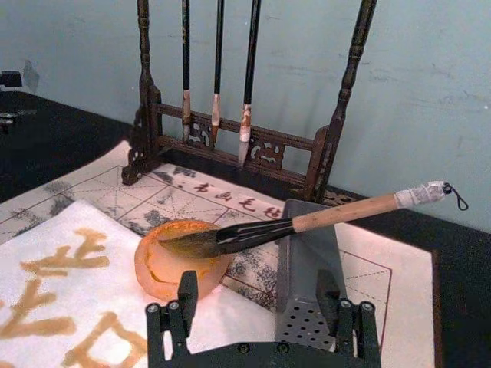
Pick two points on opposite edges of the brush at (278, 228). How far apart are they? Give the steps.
True size ≈ 24.0 cm
Endpoints: (172, 251), (449, 192)
Apparent size = sqrt((449 - 172)^2 + (251 - 192)^2) = 283 px
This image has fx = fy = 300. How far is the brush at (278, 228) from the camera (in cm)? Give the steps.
Depth = focal length * true size / apparent size = 300 * 24.0 / 283 = 25.4 cm
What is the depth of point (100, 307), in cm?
26.1
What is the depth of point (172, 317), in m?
0.133
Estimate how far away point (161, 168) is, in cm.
47.4
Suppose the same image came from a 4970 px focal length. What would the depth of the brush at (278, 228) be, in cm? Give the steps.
Depth = focal length * true size / apparent size = 4970 * 24.0 / 283 = 421.5 cm
